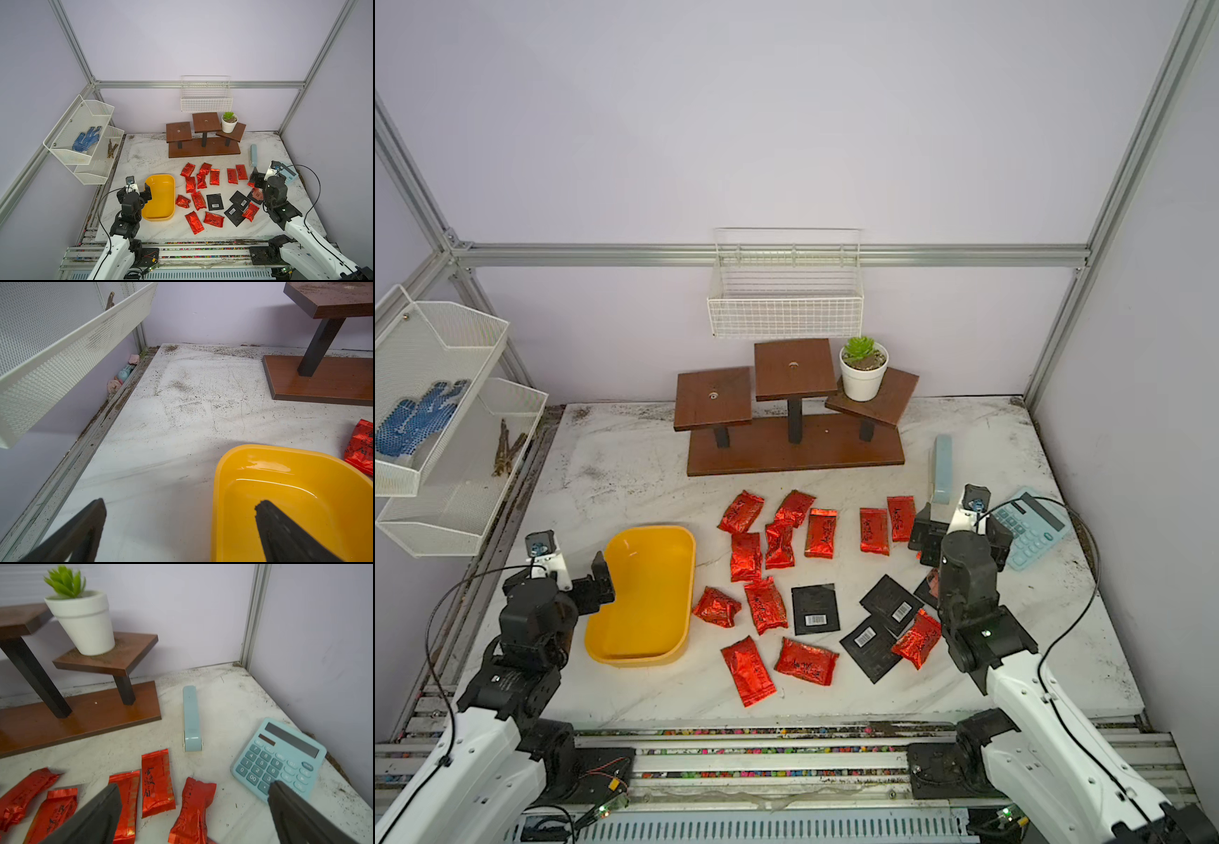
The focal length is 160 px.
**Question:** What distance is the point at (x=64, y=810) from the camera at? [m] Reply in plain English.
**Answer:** Approximately 0.255 m.

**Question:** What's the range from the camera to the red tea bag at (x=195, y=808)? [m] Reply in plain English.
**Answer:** The depth is 0.232 m.

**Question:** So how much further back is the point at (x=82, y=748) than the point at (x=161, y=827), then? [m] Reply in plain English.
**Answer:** Just about 0.111 m.

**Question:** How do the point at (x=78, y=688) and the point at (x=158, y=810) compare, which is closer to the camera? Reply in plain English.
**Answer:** The point at (x=158, y=810) is closer to the camera.

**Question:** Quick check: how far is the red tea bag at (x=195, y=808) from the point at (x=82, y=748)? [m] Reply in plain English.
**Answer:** ~0.278 m

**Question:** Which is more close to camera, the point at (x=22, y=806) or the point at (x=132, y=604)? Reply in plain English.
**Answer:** the point at (x=22, y=806)

